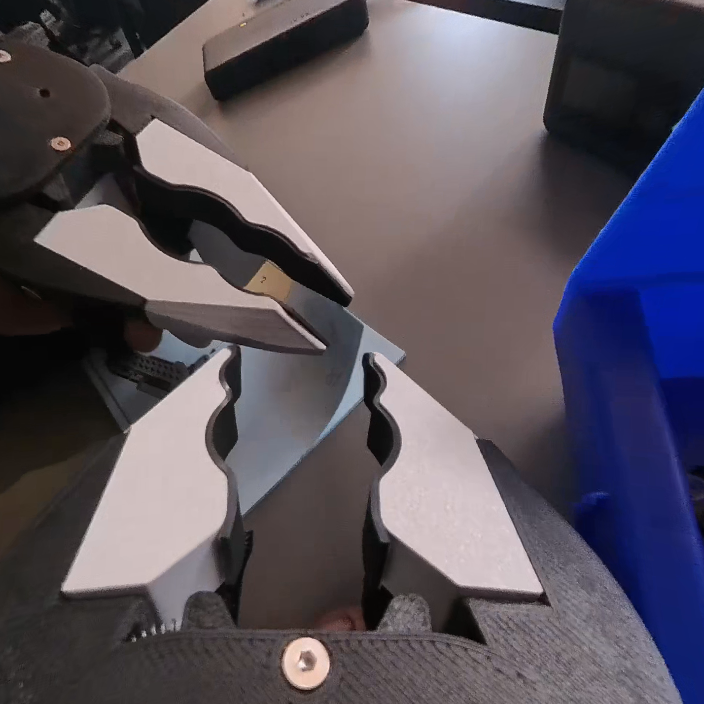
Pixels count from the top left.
### Between the surface at <462, 520> and the surface at <2, 529>, how far is it (cm)? Answer in JSON.
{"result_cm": 24}

### Depth to the surface at <480, 552>, please. (Unit: cm) Answer in JSON.
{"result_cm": 7}

### What is the depth value of the surface at <1, 12> (cm)? Answer in JSON.
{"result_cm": 239}

### Could you check which is nearer to the camera, the surface at <2, 529> or the surface at <462, 520>? Answer in JSON.
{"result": "surface at <462, 520>"}

### What's the difference between how far the surface at <503, 94> is and how far the surface at <398, 508> is from the camera (cm)? Answer in JSON.
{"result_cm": 18}

### The surface at <480, 552> to the surface at <1, 12>, how far (cm)? Answer in JSON.
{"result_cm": 378}

### What is the true 3D distance from the surface at <190, 456> to the surface at <398, 508> (cm)? Answer in JSON.
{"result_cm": 5}

### What's the depth of the surface at <190, 456> in this frame (cm)? Answer in JSON.
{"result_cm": 8}

